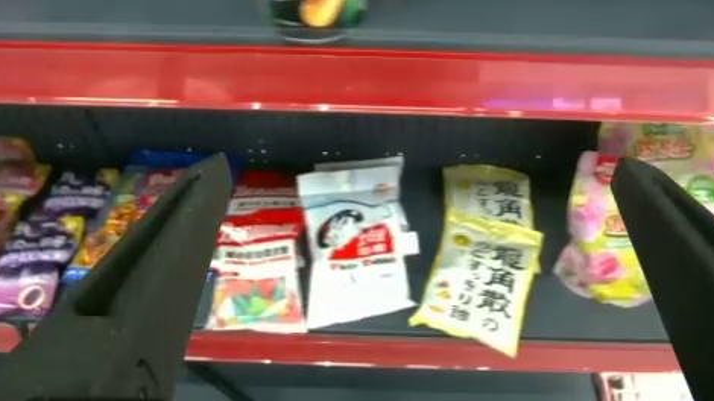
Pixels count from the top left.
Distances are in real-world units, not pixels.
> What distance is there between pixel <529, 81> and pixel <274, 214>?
roughly 46.2 centimeters
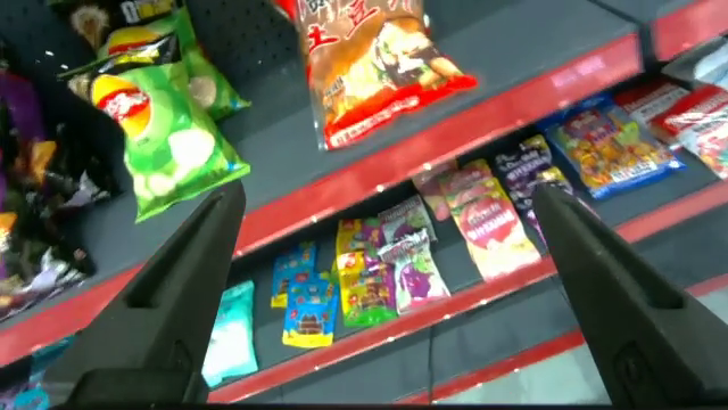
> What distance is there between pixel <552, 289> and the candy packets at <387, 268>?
roughly 53.6 centimeters
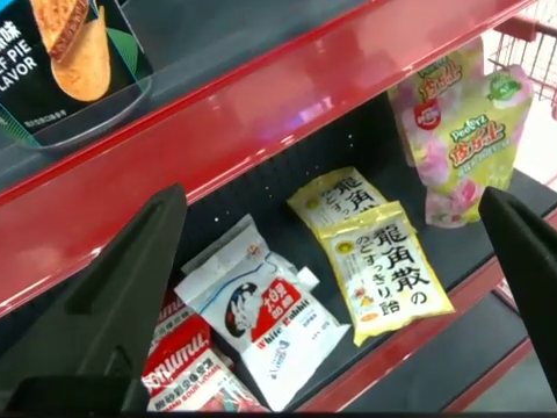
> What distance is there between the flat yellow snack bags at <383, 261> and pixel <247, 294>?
roughly 19.1 centimeters
